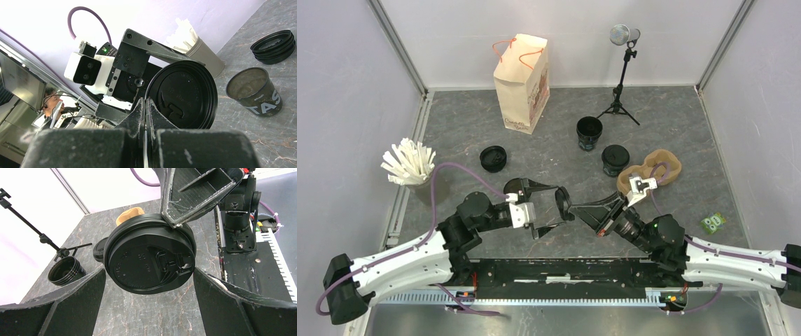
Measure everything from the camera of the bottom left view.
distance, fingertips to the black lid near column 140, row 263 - 2 cm.
